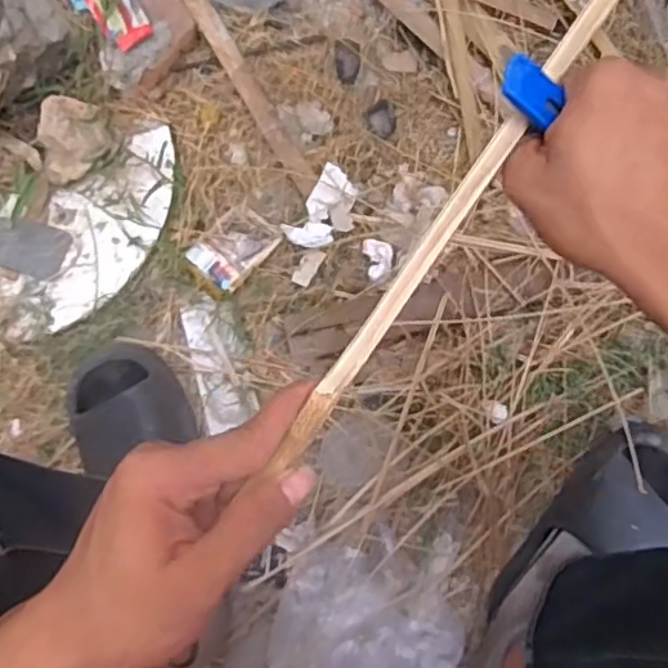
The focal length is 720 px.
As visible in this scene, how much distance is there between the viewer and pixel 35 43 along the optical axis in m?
0.77

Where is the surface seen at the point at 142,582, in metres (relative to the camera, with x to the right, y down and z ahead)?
(-0.074, 0.096, 0.306)

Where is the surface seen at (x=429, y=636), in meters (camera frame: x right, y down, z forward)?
(0.102, 0.298, 0.753)

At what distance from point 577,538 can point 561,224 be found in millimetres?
492

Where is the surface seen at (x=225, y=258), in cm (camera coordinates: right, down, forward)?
(-11.9, -9.4, 83.2)

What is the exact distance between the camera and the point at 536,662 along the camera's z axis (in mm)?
640

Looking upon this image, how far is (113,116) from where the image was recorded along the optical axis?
2.723ft

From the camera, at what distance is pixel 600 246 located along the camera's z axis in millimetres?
295

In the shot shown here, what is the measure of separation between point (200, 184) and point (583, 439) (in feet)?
1.71

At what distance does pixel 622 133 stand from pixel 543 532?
542mm

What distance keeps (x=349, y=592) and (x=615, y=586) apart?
29.0 centimetres

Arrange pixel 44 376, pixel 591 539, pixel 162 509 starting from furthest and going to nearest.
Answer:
pixel 44 376 → pixel 591 539 → pixel 162 509

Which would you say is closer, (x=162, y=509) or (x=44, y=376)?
(x=162, y=509)

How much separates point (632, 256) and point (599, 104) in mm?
68

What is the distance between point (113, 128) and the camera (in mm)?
833

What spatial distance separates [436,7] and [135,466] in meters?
0.70

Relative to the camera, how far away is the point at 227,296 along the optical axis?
829 mm

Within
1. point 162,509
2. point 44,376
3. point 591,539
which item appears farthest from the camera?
point 44,376

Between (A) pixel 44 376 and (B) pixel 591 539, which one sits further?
(A) pixel 44 376

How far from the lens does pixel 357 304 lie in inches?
32.02

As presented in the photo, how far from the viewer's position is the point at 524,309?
2.514 feet

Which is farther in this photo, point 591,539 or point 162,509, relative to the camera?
point 591,539

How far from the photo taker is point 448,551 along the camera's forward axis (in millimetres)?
785
